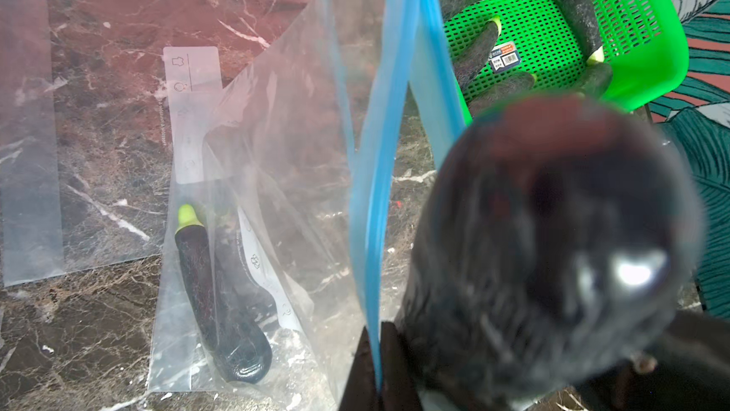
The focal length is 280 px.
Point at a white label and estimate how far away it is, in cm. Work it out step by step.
Position in the image: (191, 63)
Opposite edges: (190, 47), (203, 178)
Size in the image = √((203 - 190)² + (178 - 47)²) = 132 px
Real size ≈ 13.5 cm
Depth = focal length · real size / size in the image = 280 · 13.5 / 132 = 28.6 cm
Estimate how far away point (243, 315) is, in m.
0.285
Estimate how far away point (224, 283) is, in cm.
28.5
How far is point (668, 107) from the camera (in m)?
0.526
